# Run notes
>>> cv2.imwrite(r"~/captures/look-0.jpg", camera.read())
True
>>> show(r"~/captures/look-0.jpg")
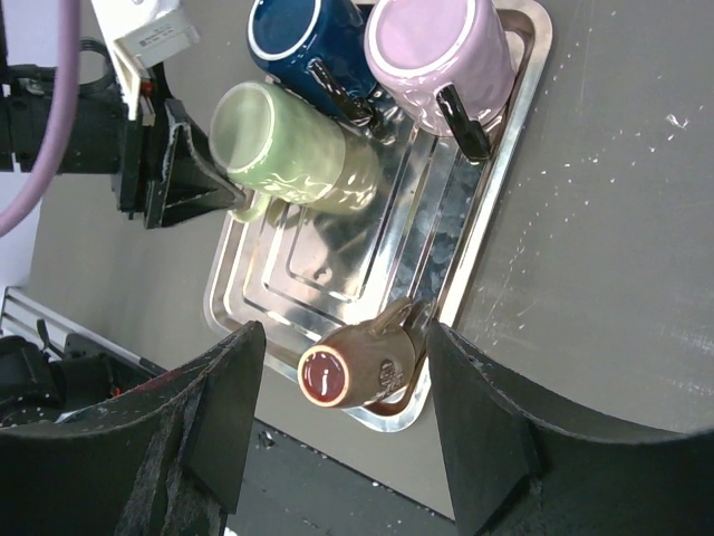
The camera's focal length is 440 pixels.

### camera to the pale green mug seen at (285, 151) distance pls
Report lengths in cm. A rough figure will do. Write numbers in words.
thirty-four centimetres

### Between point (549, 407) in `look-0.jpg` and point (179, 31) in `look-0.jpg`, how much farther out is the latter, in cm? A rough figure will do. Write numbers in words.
seventeen centimetres

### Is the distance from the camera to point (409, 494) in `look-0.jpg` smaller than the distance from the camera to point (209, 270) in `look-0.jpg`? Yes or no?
yes

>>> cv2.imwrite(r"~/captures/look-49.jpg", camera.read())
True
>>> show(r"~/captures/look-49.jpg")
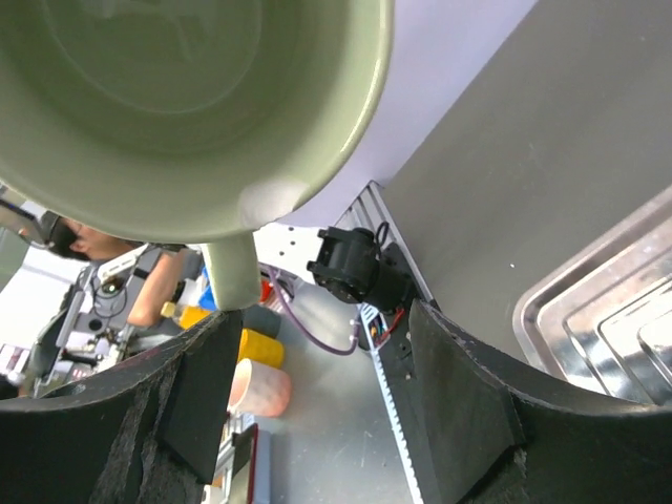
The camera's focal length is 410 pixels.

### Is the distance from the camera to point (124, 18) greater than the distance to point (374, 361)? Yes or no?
no

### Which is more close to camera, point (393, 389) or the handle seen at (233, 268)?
the handle seen at (233, 268)

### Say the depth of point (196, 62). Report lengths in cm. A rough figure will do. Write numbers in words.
fourteen centimetres

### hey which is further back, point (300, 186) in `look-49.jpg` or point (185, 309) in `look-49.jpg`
point (185, 309) in `look-49.jpg`

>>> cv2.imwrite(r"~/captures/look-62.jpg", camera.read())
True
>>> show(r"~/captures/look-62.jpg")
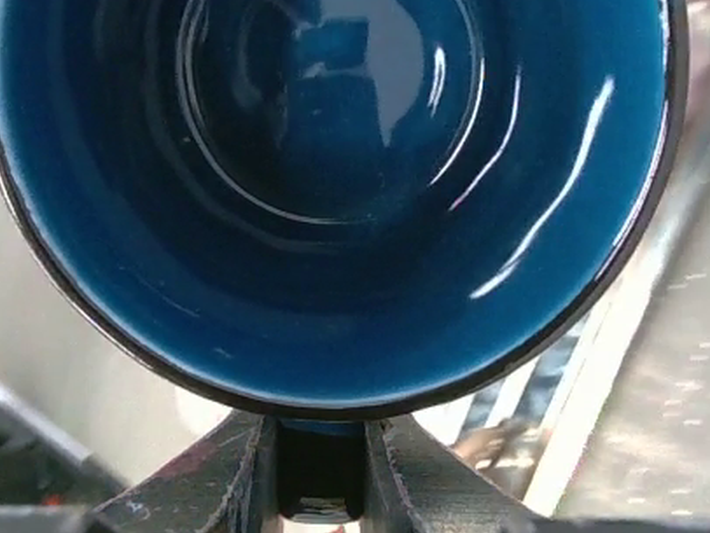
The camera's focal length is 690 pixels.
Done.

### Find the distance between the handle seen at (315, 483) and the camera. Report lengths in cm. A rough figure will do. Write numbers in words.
twelve centimetres

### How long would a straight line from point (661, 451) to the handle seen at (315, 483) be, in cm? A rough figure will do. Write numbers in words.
twenty-four centimetres

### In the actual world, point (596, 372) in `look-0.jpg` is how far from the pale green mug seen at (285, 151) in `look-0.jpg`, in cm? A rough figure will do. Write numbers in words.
twenty-eight centimetres

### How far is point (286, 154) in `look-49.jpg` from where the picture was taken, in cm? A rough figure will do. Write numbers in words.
twelve centimetres

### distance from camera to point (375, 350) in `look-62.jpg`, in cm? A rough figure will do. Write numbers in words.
twelve centimetres

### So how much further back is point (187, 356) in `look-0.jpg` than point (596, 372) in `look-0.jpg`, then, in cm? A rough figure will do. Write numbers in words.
twenty centimetres

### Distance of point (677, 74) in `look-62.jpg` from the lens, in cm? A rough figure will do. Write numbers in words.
ten centimetres

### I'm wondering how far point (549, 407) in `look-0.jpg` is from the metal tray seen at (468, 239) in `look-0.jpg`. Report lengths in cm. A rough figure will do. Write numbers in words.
twenty-six centimetres

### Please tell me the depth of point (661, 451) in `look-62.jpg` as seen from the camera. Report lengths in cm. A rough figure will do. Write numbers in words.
thirty centimetres

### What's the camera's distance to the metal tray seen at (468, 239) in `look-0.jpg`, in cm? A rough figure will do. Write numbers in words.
thirty-three centimetres

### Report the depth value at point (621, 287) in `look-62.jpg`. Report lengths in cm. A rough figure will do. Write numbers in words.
thirty-two centimetres

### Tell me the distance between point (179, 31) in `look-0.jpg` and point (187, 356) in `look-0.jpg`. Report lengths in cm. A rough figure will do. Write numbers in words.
thirty-five centimetres

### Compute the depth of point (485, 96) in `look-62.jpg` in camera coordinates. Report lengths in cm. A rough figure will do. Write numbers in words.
fourteen centimetres

